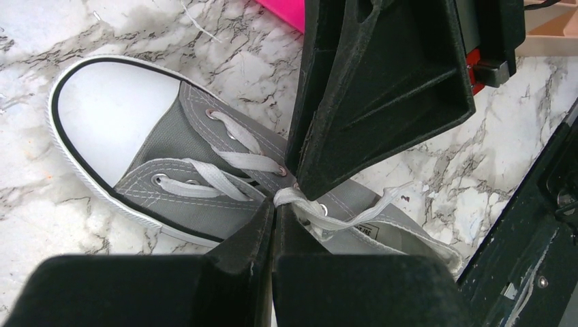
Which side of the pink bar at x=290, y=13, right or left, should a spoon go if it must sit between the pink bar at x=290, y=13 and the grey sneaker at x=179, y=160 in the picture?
left
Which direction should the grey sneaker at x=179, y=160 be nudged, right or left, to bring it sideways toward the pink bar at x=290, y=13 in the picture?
right
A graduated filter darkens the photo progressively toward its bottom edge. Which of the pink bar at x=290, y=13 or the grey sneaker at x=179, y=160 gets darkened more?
the grey sneaker
